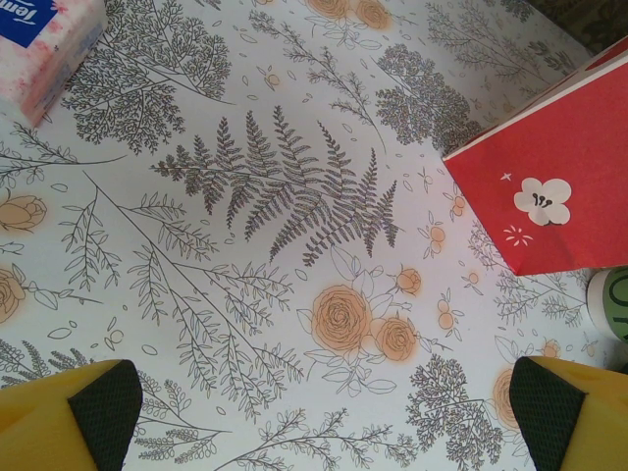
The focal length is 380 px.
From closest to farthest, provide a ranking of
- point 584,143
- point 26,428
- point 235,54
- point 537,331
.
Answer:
point 26,428, point 584,143, point 235,54, point 537,331

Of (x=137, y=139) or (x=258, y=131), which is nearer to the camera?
(x=137, y=139)

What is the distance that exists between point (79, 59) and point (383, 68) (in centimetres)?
20.4

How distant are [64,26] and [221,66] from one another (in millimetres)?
85

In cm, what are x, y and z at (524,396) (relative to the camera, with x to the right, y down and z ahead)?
(4.8, 3.8, 8.8)

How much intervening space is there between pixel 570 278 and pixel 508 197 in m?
0.120

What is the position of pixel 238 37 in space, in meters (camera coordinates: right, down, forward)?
(-0.052, -0.130, 0.249)

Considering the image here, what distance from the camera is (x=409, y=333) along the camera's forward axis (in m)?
0.249

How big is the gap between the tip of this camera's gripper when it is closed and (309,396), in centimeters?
13.3

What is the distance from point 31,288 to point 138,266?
0.151 feet

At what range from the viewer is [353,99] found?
10.86 inches

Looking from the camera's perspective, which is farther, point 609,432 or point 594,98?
point 594,98

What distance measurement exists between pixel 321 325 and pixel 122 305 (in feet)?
0.354

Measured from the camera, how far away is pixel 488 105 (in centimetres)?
33.5

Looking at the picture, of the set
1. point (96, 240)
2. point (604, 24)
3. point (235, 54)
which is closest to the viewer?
point (96, 240)

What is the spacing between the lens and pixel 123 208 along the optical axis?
0.650 ft

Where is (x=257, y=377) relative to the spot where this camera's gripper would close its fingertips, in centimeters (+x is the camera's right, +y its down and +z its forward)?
(-3.4, 4.2, 11.2)

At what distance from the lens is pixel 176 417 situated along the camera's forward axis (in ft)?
0.609

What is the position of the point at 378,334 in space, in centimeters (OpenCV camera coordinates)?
(3.8, 6.2, 24.0)

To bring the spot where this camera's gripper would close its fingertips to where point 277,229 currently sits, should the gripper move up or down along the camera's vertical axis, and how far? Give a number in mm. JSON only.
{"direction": "up", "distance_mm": 39}

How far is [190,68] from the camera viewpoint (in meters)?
0.231

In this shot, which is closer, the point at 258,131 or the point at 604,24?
the point at 258,131

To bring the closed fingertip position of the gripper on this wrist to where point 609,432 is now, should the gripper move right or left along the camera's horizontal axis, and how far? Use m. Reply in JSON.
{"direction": "right", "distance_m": 0.047}

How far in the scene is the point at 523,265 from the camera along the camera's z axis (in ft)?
0.946

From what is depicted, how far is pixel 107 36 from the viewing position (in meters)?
0.215

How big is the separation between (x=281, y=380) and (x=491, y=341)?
0.159 metres

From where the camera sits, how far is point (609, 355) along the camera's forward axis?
0.323 meters
